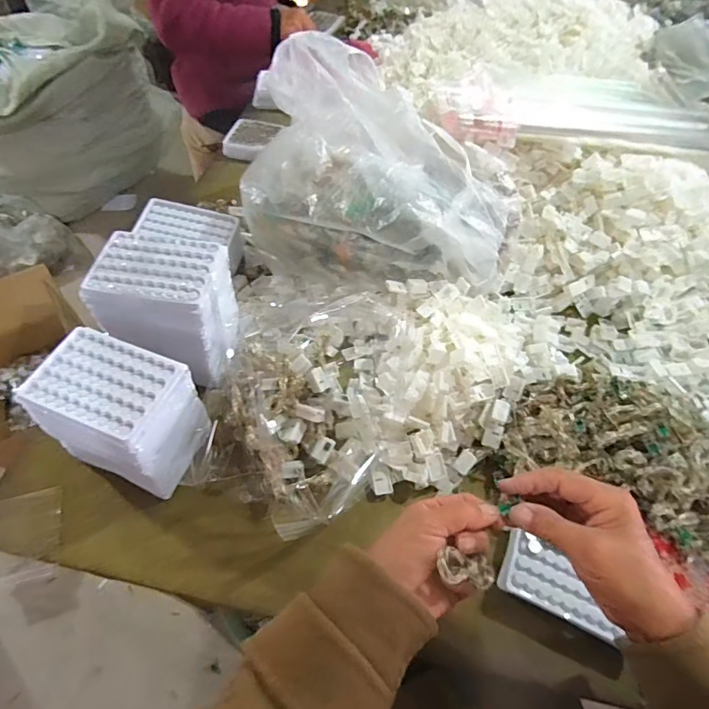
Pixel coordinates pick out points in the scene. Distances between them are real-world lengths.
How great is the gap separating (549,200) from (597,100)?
25.9 cm

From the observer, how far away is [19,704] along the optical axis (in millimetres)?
915

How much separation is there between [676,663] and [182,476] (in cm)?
44.3

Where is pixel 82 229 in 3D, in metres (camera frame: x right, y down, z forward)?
(-1.061, -0.486, 1.742)

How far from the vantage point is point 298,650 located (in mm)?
304

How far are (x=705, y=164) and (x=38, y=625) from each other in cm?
159.1

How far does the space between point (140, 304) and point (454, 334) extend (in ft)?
1.14

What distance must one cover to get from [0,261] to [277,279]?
1.37 metres

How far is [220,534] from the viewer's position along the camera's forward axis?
0.47m

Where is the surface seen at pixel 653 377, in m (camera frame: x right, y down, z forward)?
(0.382, 0.029, 0.598)

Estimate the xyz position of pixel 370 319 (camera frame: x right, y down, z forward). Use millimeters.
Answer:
(20, -46, 610)

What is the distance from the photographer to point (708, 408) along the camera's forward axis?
0.58 m

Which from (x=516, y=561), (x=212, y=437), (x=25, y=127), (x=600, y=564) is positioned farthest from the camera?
(x=25, y=127)

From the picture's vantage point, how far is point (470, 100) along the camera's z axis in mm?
732

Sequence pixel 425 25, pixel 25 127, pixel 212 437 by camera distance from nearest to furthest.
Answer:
pixel 212 437
pixel 425 25
pixel 25 127

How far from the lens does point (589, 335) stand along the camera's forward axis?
64.9 cm

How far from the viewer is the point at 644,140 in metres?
0.76

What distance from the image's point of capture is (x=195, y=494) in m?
0.49

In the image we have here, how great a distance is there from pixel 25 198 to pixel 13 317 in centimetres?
61.3

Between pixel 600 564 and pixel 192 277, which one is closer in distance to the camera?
pixel 600 564

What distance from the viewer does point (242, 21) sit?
1001mm

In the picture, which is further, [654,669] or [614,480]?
[614,480]

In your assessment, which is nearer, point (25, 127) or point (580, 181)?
point (580, 181)
